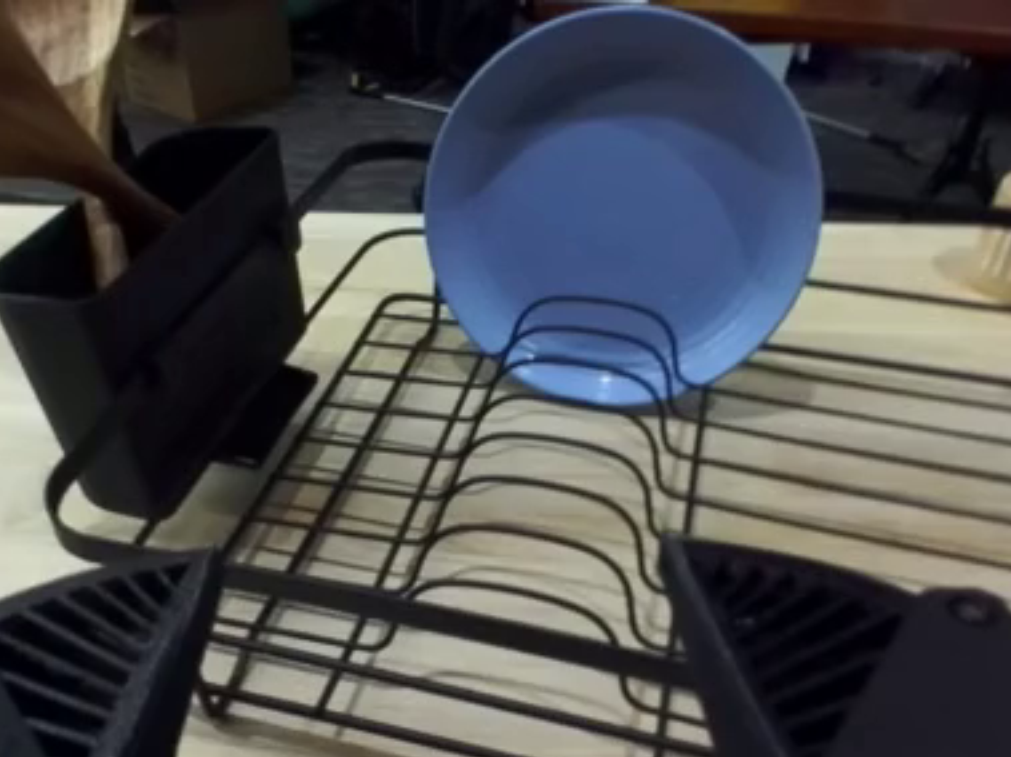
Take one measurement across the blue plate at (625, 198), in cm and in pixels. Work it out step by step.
Real size: about 17.4 cm
Edges: (428, 206), (820, 206)
Apparent size = 820 - 428 = 392 px
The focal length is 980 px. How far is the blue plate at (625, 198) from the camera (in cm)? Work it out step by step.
Depth = focal length * real size / apparent size = 980 * 17.4 / 392 = 43.5 cm
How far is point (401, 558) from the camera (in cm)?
40.2
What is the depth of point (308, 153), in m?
2.982
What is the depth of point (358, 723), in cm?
32.8
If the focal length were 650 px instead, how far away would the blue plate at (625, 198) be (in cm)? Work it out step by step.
Depth = focal length * real size / apparent size = 650 * 17.4 / 392 = 28.9 cm
